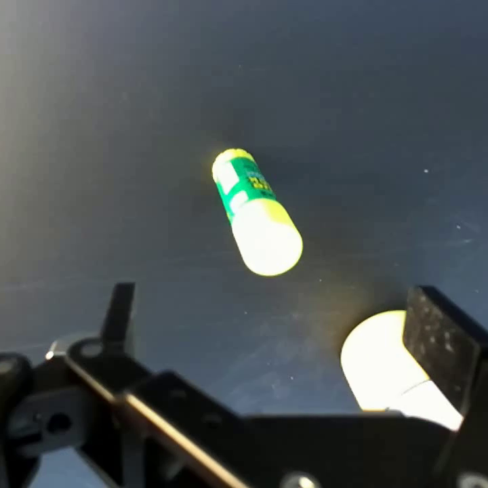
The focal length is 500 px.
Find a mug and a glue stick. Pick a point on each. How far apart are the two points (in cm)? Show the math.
Mug: pixel (384, 362), depth ≈ 38.3 cm
Glue stick: pixel (255, 207), depth ≈ 27.4 cm
Gap across the image ≈ 16.1 cm
Depth gap = 38.3 - 27.4 = 10.9 cm
Distance = √(gap across the image² + depth gap²) = √(16.1² + 10.9²) = 19.4 cm
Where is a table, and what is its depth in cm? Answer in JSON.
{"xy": [15, 150], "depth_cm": 33.5}
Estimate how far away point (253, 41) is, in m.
0.31
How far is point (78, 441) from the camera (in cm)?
11.7
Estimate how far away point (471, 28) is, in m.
0.32
